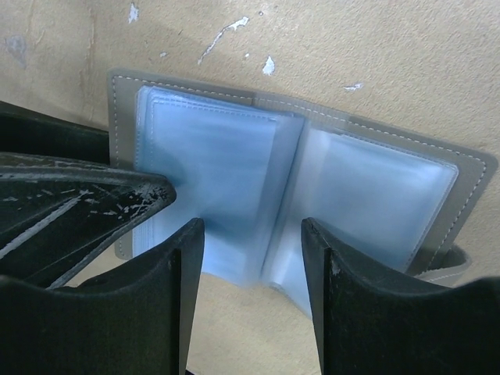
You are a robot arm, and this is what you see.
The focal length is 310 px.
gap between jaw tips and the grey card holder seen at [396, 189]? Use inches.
2.6 inches.
